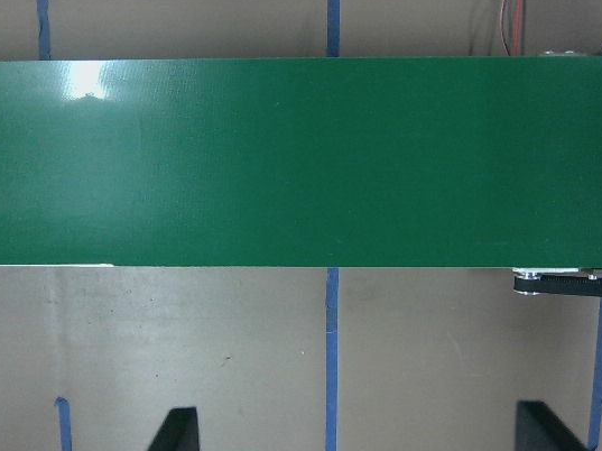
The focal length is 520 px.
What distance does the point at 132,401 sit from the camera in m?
0.476

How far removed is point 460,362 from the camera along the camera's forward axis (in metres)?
0.453

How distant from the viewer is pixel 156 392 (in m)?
0.474

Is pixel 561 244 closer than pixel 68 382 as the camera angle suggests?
Yes

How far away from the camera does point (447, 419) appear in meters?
0.461

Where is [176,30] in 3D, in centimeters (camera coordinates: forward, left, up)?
(42.7, 10.2, 15.9)

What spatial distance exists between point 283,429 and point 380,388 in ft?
0.315

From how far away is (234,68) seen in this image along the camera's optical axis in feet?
1.177

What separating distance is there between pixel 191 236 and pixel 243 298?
102 mm

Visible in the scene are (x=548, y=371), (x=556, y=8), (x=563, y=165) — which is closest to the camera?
(x=563, y=165)

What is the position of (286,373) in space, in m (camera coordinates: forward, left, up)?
(0.464, 0.013, -0.132)

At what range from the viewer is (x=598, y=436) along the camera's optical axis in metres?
0.454

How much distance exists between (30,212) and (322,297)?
237 millimetres

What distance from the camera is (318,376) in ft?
1.517

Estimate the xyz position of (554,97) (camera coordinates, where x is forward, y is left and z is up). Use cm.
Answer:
(34.8, -17.3, 8.8)

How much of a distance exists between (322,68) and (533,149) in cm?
15.7

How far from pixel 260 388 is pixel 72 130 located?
0.871 feet

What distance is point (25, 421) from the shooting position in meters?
0.484

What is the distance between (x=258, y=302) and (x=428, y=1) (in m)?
0.287

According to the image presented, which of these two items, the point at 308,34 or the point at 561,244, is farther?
the point at 308,34

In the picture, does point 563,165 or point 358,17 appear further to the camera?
point 358,17

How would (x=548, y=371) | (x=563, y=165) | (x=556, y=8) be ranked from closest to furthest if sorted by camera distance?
1. (x=563, y=165)
2. (x=556, y=8)
3. (x=548, y=371)

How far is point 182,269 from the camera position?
1.496ft
